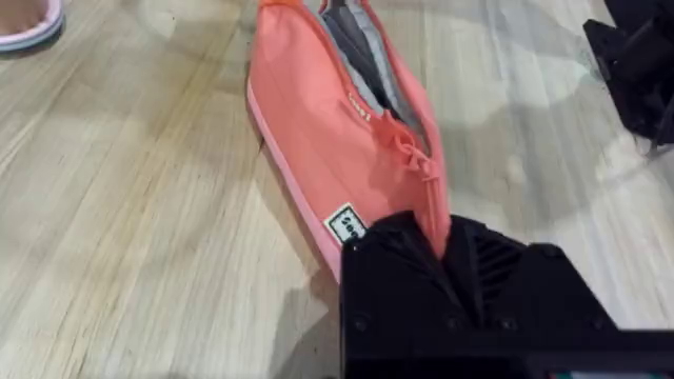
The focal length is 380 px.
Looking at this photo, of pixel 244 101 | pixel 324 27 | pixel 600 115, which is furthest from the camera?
pixel 600 115

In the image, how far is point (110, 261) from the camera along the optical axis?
213 millimetres

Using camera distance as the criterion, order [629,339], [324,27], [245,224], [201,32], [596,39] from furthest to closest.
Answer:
1. [596,39]
2. [201,32]
3. [245,224]
4. [324,27]
5. [629,339]

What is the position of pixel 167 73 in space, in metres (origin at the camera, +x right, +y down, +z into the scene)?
(-0.126, -0.091, 0.291)

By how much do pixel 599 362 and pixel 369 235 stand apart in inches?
3.52

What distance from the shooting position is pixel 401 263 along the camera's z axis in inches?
5.88

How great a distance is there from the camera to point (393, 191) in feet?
0.630

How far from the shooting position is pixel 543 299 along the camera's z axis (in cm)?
13.5

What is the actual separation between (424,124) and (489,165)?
0.174 m

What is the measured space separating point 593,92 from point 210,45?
0.431 metres

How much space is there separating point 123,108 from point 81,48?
64 mm

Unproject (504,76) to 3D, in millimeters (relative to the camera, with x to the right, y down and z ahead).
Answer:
(186, -127, 417)

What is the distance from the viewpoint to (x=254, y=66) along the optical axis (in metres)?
0.230

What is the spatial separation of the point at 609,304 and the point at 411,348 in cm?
26.9

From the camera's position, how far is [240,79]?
1.010 ft

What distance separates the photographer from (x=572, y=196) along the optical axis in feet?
1.143

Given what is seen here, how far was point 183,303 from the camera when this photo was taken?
213 millimetres

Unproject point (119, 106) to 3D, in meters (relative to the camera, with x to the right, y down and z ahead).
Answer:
(-0.148, -0.060, 0.265)

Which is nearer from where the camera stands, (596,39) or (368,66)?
(368,66)

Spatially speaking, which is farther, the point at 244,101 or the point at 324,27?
the point at 244,101

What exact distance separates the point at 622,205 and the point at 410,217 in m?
0.295

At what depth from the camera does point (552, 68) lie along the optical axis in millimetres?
453
